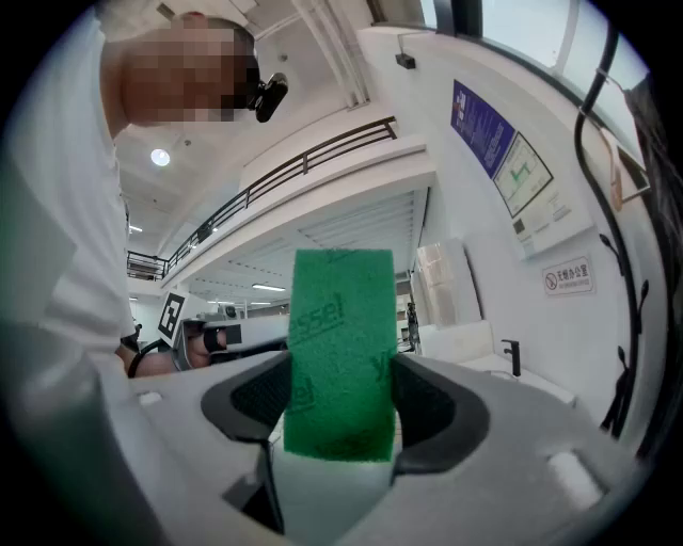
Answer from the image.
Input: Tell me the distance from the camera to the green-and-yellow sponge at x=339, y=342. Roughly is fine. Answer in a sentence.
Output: The depth is 0.1 metres.
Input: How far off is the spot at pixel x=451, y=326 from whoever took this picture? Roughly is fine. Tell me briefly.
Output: Roughly 1.1 metres from the viewpoint.
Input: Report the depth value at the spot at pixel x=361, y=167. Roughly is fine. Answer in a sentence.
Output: I'd say 1.6 metres.
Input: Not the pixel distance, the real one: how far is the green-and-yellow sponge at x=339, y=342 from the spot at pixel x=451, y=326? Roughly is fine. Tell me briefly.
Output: 1.3 metres or so.
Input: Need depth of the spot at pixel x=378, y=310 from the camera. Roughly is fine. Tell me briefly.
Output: Looks like 0.1 metres.
